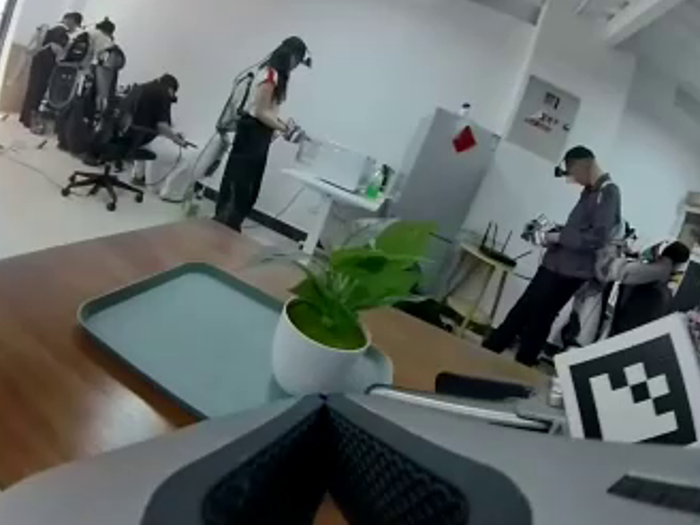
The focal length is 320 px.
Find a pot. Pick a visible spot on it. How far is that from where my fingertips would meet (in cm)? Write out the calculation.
Where the fingertips would meet: pixel (347, 375), depth ~ 11.0 cm
Pot: pixel (306, 368), depth ~ 29.7 cm
Forward = object depth - fingertip depth = 29.7 - 11.0 = 18.7 cm
Right of the fingertips ~ -2.6 cm
Down from the fingertips ~ 8.3 cm
Straight-line distance = sqrt(forward**2 + right**2 + down**2) = sqrt(18.7**2 + (-2.6)**2 + 8.3**2) = 20.6 cm
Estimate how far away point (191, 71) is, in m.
3.218
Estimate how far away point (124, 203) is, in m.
2.461
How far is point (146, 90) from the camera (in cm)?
221.8
